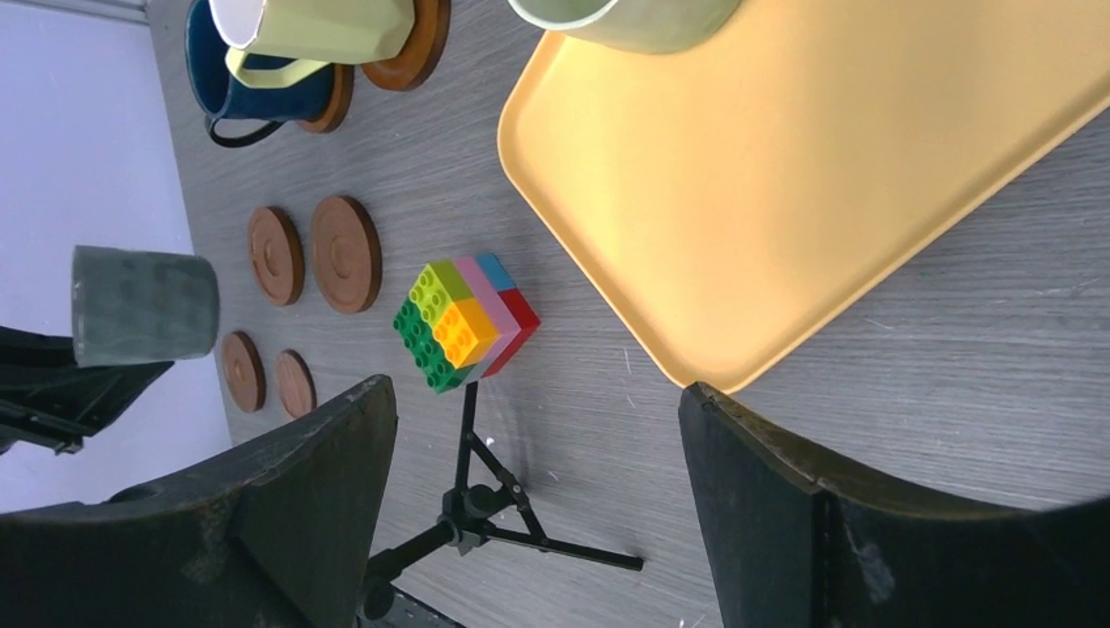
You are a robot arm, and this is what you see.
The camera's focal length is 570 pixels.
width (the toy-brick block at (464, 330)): 3.6 centimeters
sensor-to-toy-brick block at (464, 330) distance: 35.0 centimeters
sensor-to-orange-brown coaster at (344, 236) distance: 51.1 centimeters
